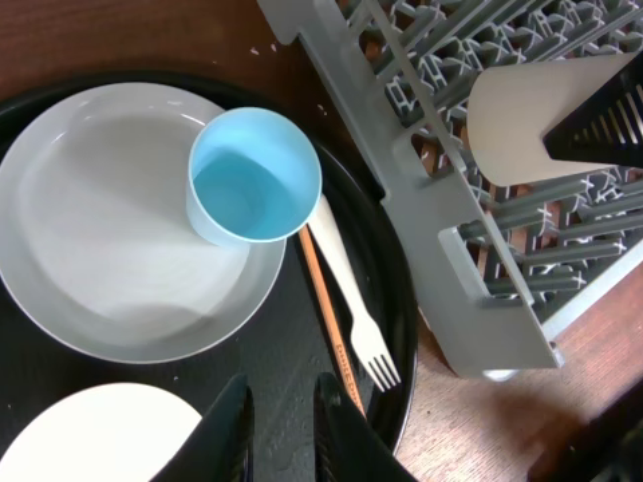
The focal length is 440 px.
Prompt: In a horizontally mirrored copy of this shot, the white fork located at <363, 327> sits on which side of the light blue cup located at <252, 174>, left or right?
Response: left

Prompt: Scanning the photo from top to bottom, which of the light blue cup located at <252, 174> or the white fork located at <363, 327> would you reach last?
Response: the white fork

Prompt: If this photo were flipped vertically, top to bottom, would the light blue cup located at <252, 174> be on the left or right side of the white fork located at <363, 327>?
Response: left

